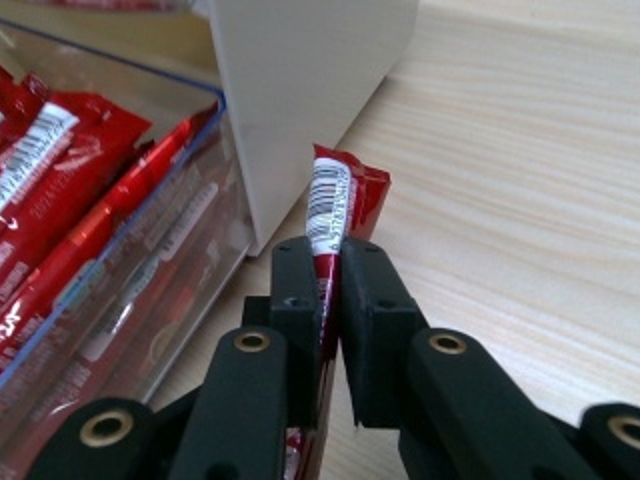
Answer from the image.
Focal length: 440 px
> Say how far the red coffee stick sachet seen at (335, 205) is from the surface at (553, 127). Answer in meters.
Around 0.161 m
> Which one's further back, the surface at (315, 249) or the surface at (227, 279)?
The surface at (227, 279)
> what is distance between the surface at (241, 359) and the surface at (471, 273)
Answer in meters.
Around 0.129 m
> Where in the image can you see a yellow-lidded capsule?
No yellow-lidded capsule in view, so I can't say.
